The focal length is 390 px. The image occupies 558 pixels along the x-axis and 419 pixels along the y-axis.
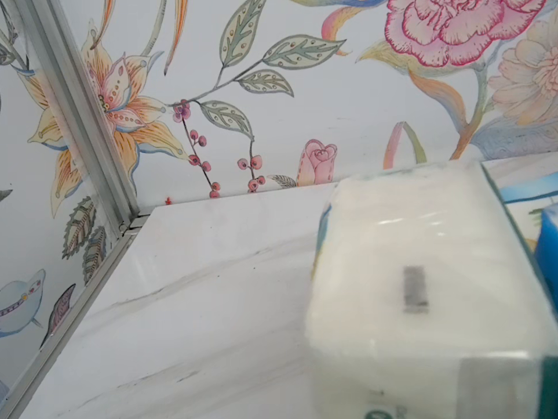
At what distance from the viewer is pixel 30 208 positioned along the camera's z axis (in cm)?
39.7

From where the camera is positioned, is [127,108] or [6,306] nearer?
[6,306]

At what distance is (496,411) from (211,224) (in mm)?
378

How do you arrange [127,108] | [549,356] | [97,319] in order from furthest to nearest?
[127,108]
[97,319]
[549,356]

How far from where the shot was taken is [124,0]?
0.442m

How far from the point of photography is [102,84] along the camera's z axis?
483mm

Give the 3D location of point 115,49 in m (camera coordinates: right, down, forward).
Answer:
(-0.198, -0.177, 0.465)

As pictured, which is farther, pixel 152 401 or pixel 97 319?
pixel 97 319

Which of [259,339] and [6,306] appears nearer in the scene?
[259,339]

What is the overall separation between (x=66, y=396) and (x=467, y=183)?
0.284 meters

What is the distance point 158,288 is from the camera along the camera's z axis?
0.354m

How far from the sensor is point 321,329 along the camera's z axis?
87 mm

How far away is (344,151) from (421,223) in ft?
1.289

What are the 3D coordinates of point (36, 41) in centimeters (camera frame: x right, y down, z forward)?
(-27.6, -17.7, 43.2)

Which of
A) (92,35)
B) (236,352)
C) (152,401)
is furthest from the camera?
(92,35)

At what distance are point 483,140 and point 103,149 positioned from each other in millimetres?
460

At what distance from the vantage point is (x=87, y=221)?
1.591 feet

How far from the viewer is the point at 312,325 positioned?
0.088m

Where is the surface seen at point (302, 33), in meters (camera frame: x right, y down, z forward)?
(0.023, -0.178, 0.448)

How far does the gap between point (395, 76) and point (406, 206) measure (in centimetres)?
37.4

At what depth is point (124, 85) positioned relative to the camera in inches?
19.02

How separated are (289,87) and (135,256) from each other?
253 millimetres

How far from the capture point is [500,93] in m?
0.458
